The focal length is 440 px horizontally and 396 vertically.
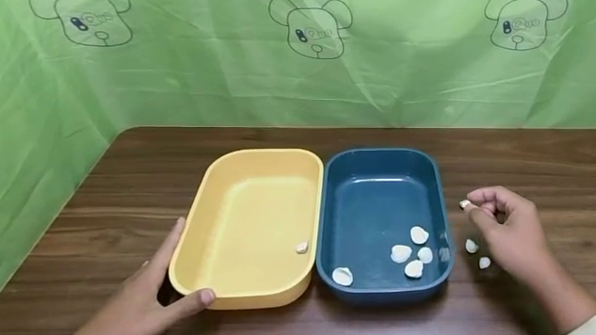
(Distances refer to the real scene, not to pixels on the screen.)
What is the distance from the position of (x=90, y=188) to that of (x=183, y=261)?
0.274 metres

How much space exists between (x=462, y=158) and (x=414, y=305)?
0.949 feet

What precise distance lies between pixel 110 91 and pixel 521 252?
669 millimetres

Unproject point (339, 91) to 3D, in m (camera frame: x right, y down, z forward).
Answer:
(0.067, -0.140, 0.725)

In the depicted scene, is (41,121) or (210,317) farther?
(41,121)

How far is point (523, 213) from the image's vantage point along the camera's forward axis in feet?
1.543

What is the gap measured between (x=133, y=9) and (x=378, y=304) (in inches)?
22.10

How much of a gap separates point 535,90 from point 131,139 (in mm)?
706

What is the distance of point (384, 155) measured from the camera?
65.0 centimetres

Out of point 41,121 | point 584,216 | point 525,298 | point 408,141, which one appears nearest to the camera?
point 525,298

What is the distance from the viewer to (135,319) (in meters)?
0.516

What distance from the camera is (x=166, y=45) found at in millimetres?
698

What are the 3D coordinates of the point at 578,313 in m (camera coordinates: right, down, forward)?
(0.272, 0.160, 0.412)

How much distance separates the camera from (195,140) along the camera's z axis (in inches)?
33.10

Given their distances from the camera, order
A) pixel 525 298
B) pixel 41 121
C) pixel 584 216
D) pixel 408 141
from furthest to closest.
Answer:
pixel 408 141, pixel 41 121, pixel 584 216, pixel 525 298

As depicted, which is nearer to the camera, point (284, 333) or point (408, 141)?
point (284, 333)

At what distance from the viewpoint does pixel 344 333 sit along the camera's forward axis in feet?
1.805

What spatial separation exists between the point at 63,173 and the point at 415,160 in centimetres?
51.2

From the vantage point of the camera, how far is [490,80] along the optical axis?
667mm

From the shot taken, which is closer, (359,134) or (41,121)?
(41,121)

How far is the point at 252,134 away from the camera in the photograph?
0.847 metres

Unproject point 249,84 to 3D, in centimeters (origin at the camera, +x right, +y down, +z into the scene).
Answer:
(-7.9, -15.4, 74.9)

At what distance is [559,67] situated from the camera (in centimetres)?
63.1
